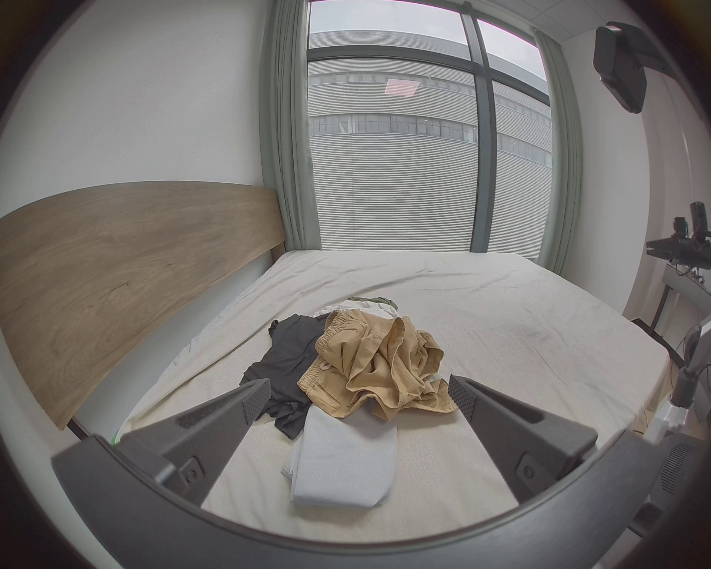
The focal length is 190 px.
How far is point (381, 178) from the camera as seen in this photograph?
4.413ft

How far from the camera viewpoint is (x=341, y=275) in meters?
0.94

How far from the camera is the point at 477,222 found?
4.693 feet

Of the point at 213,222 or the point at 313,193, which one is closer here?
the point at 213,222

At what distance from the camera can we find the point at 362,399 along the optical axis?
288 mm

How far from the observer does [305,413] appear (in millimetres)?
292

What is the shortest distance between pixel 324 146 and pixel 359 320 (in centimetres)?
141.6

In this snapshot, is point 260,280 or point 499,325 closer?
point 499,325

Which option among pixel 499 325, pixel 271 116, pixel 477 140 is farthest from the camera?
pixel 477 140

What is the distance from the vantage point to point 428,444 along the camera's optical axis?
0.25 meters

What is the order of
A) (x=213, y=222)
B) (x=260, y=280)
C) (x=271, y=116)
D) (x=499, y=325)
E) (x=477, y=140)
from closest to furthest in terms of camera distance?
(x=499, y=325), (x=213, y=222), (x=260, y=280), (x=271, y=116), (x=477, y=140)

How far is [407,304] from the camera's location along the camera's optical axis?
68.1 centimetres

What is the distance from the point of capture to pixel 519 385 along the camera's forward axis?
327 mm

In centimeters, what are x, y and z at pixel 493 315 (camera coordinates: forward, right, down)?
(58.5, 48.8, 11.1)

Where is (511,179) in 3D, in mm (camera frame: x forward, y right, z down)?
(1207, 1319, -883)

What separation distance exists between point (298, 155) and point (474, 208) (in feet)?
4.76

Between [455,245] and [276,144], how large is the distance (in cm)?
161.1

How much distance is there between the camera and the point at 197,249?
0.55m

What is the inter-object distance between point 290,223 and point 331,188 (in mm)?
413

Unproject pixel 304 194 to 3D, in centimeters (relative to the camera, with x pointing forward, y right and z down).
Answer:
(122.6, -35.1, -62.0)

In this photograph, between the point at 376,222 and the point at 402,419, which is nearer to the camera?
the point at 402,419

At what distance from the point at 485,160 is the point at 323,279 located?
1.56 m

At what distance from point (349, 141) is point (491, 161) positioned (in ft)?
3.65
